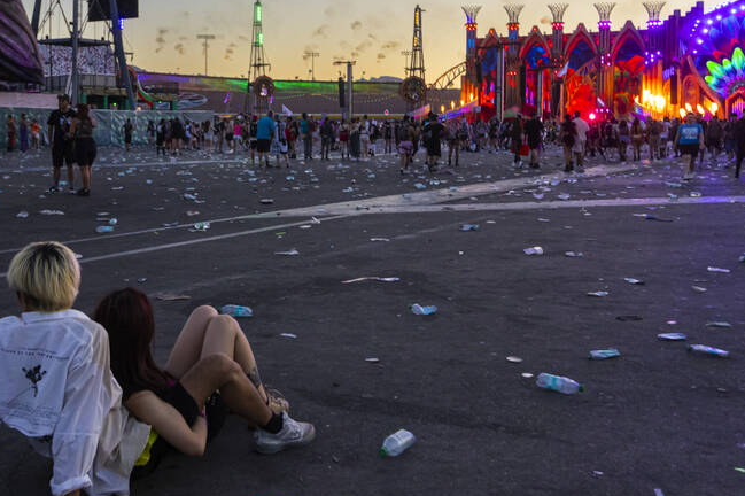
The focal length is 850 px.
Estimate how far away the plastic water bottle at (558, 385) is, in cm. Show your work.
Edge pixels: (536, 379), (580, 388)
Real span ≈ 23.8 cm
Span in the image = √((580 - 536)² + (388 - 379)²) = 45 px
Depth = focal length · real span / span in the image = 850 · 23.8 / 45 = 449.6 cm
